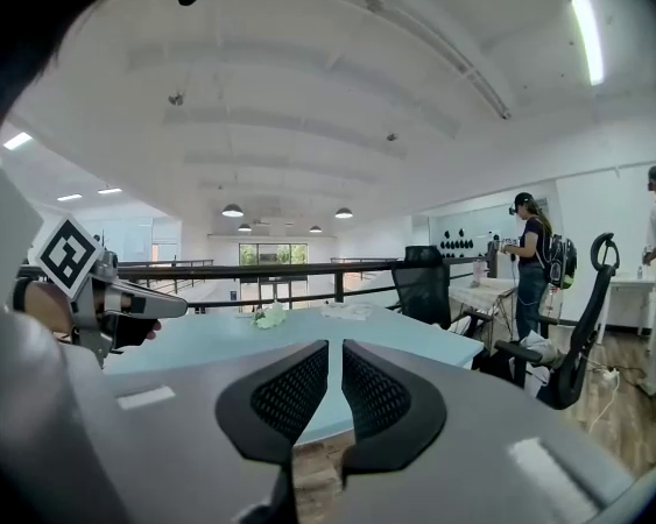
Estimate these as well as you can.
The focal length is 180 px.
distance camera to point [341, 192] (feet) = 19.7
point [450, 160] vs point [413, 103] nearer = point [413, 103]
camera-to-point [420, 313] distance (feet) = 4.1
range to point [302, 133] (feet) = 10.7
estimated depth of point [319, 191] (feet) = 18.7
camera-to-point [416, 368] distance (feet) = 0.2
